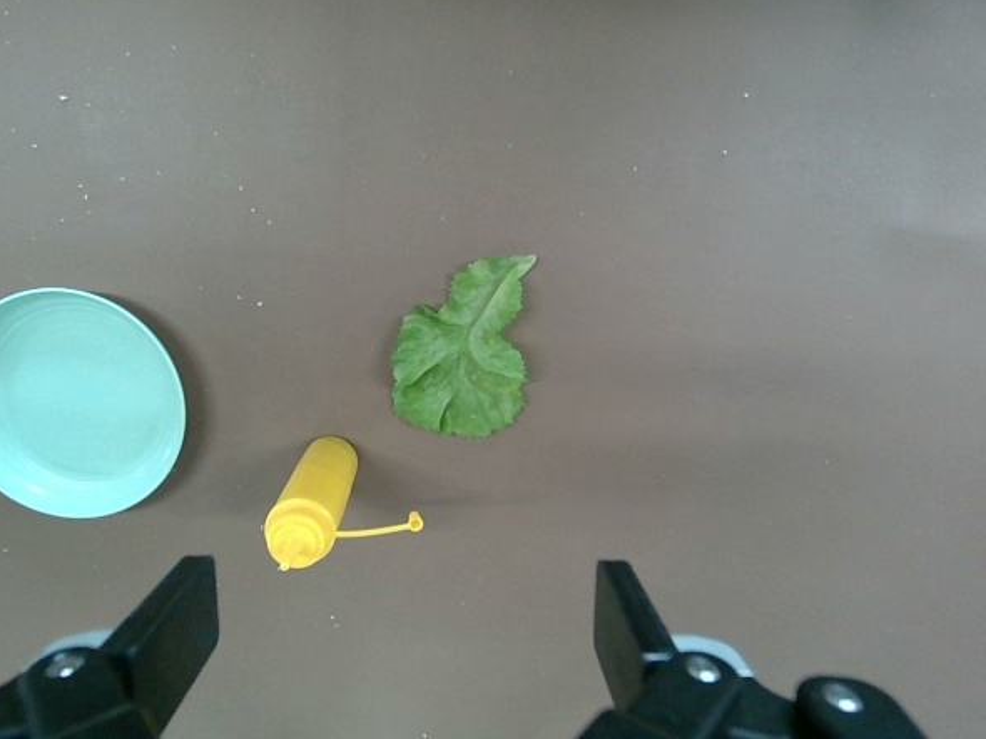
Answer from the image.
**Determine whether the yellow squeeze bottle at pixel 304,520 is positioned to the right of the gripper in the frame.**
No.

**Tell me if the tool tip is pointed at the leaf at pixel 457,370 with no more than 4 cm of miss.**
Yes.

**Tell me the along-axis distance from the gripper's tips to the leaf at pixel 457,370. Answer in a sentence.**
Projected onto the approach axis, the distance from the fingertips to the leaf at pixel 457,370 comes to 38.2 cm.

**Robot, how far forward along the tool axis is the yellow squeeze bottle at pixel 304,520 from your fingertips? Answer in a sentence.**
The along-axis distance from the fingertips to the yellow squeeze bottle at pixel 304,520 works out to 25.0 cm.

